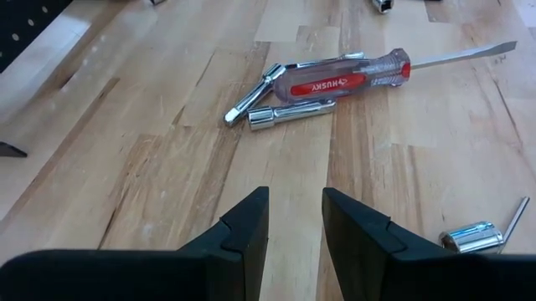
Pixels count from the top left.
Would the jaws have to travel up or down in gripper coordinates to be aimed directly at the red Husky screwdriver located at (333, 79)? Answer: Up.
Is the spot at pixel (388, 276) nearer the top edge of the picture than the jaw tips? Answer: No.
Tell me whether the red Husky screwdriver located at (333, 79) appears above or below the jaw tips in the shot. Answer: Above.
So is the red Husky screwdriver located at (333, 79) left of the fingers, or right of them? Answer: Right.
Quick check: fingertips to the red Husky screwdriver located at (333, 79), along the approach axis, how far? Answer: About 121 millimetres.
